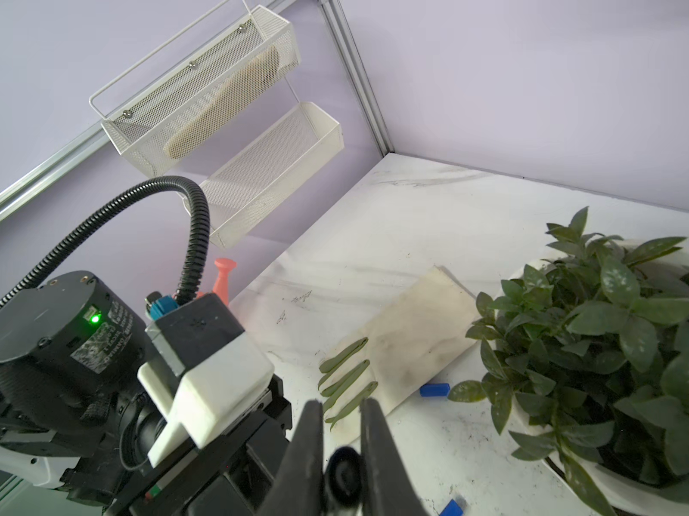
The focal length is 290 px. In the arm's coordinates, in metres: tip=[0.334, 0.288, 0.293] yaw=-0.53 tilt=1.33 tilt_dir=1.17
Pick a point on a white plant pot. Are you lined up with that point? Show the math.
White plant pot: at (629, 495)
Going straight down, the gripper lands: below the picture
Offset right in the picture ≈ 0.093 m
Offset up in the picture ≈ -0.008 m (measured parallel to the ground, though from here the point appears above the landing spot)
Picture right, in the arm's axes = (cos(yaw), sin(yaw)) = (cos(-0.53), sin(-0.53)) = (0.863, -0.506)
Picture up, in the arm's axes = (-sin(yaw), cos(yaw)) = (0.506, 0.863)
Move = offset right * picture right + offset up * picture up = 0.093 * (0.863, -0.506) + (-0.008) * (0.506, 0.863) = (0.076, -0.054) m
Goal = tip + move = (0.334, 0.288) + (0.076, -0.054) = (0.410, 0.234) m
Length of the move = sqrt(0.076^2 + (-0.054)^2) = 0.093 m
Lined up (within 0.02 m)? 0.093 >= 0.02, so no
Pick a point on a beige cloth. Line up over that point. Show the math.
Beige cloth: at (417, 332)
Going straight down, the gripper lands: below the picture
Offset right in the picture ≈ -0.014 m
Offset up in the picture ≈ 0.186 m
Picture right, in the arm's axes = (cos(yaw), sin(yaw)) = (cos(-0.53), sin(-0.53)) = (0.863, -0.506)
Picture up, in the arm's axes = (-sin(yaw), cos(yaw)) = (0.506, 0.863)
Move = offset right * picture right + offset up * picture up = -0.014 * (0.863, -0.506) + 0.186 * (0.506, 0.863) = (0.082, 0.168) m
Goal = tip + move = (0.334, 0.288) + (0.082, 0.168) = (0.416, 0.456) m
Length of the move = sqrt(0.082^2 + 0.168^2) = 0.187 m
Lined up before moving (within 0.02 m)? 0.187 >= 0.02, so no
